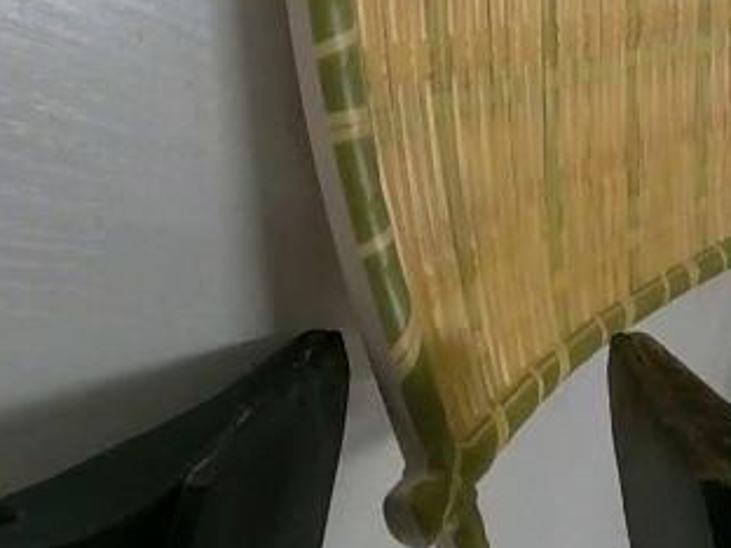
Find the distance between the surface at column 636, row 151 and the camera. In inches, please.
7.9 inches.
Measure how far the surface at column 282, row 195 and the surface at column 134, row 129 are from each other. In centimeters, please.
2.6 centimeters.
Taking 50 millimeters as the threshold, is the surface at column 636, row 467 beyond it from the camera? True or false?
True.
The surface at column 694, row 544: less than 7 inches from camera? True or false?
True.
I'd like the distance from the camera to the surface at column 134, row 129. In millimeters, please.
119 millimeters.
